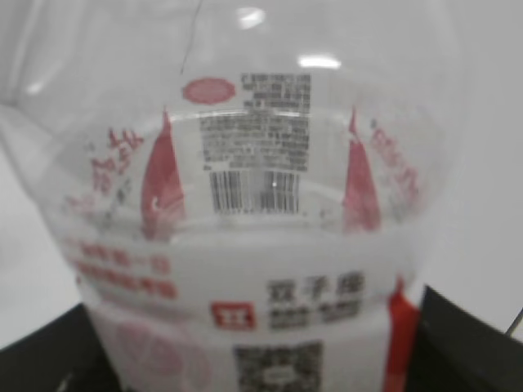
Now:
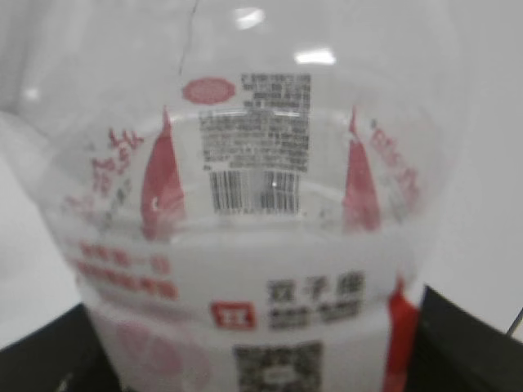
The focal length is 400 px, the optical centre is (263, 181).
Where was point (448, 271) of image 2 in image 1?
[443, 276]
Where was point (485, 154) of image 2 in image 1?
[483, 160]
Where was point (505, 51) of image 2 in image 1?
[506, 58]
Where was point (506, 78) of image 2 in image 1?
[506, 85]
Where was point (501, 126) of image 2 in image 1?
[500, 133]
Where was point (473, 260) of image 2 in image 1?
[468, 265]
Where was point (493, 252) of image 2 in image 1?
[489, 259]
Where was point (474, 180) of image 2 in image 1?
[471, 186]
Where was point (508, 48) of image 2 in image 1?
[510, 55]
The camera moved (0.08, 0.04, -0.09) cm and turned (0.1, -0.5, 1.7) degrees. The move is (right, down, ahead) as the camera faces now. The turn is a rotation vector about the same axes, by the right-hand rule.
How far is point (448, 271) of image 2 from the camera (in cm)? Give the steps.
Same point in image 1: (443, 276)
Lens distortion: small
Corrected for the turn = (443, 276) rotated by (-0.1, 0.5, -1.7) degrees = (450, 272)
Parallax in x = 450 - 448 = 2 px, too small to triangulate
Depth by eye ≈ 29.2 cm
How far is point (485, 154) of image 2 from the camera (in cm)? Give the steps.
Same point in image 1: (483, 160)
Lens distortion: small
Corrected for the turn = (483, 160) rotated by (-0.1, 0.5, -1.7) degrees = (487, 154)
Parallax in x = 487 - 485 = 2 px, too small to triangulate
Depth by eye ≈ 27.0 cm
